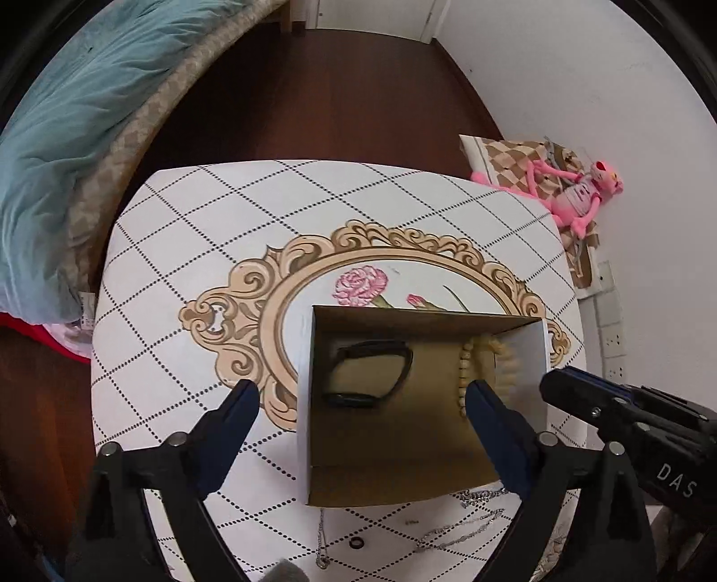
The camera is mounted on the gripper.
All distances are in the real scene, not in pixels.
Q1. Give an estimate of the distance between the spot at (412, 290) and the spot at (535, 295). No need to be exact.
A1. 16 centimeters.

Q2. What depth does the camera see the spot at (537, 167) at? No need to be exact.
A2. 61 centimeters.

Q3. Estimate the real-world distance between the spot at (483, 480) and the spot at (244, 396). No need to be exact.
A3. 16 centimeters.

